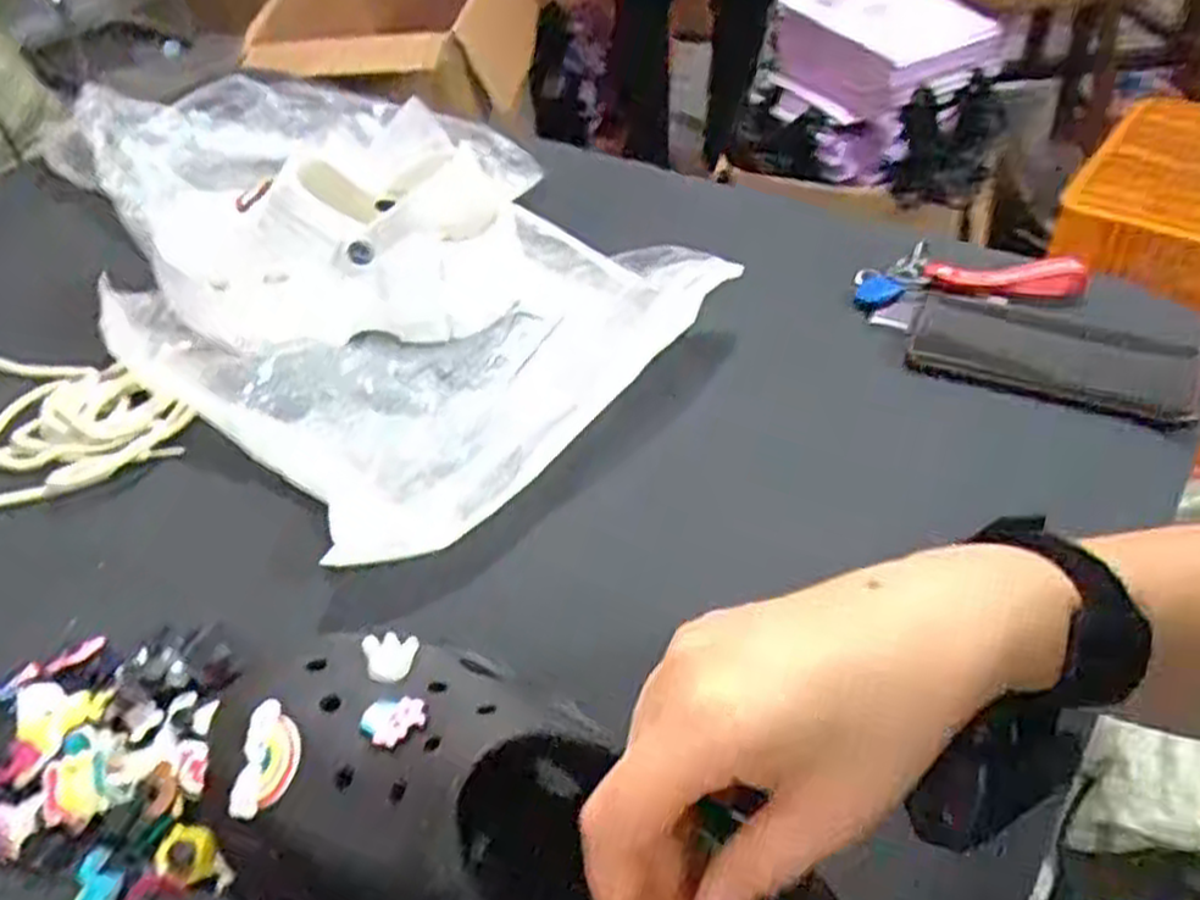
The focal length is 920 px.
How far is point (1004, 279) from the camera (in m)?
0.60
